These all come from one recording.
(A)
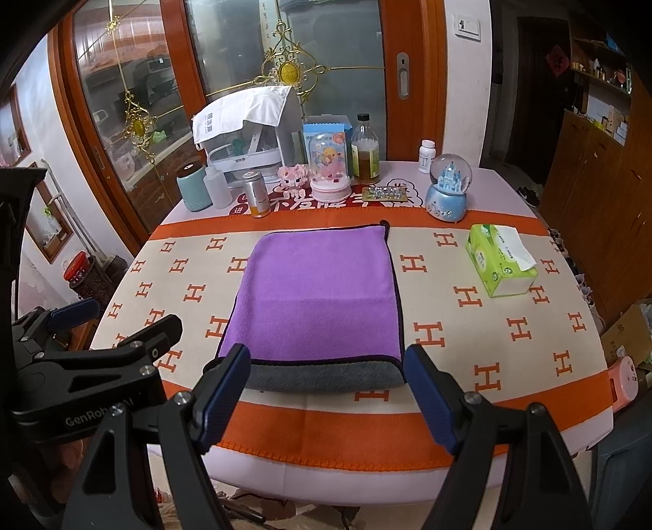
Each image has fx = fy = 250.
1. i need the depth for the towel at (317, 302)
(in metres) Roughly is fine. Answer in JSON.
{"value_m": 0.41}
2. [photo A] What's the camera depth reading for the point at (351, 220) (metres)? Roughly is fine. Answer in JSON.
{"value_m": 0.55}
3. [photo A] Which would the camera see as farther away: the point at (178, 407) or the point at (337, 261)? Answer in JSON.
{"value": "point at (337, 261)"}
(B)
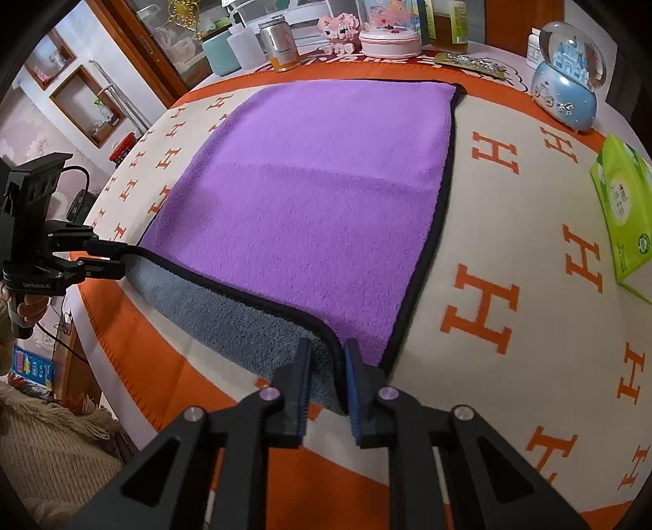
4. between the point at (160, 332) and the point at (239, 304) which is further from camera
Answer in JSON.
{"value": "point at (160, 332)"}
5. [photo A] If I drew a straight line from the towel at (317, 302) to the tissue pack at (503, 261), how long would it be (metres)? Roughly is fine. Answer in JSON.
{"value_m": 0.33}
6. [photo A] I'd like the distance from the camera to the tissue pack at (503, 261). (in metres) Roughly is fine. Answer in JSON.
{"value_m": 0.35}
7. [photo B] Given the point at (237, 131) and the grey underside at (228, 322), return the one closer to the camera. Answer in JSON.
{"value": "grey underside at (228, 322)"}
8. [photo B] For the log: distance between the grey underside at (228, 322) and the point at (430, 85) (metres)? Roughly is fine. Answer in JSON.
{"value_m": 0.31}
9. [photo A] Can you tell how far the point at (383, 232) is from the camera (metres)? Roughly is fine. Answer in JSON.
{"value_m": 0.50}
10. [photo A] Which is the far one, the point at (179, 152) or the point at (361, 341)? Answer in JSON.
{"value": "point at (179, 152)"}
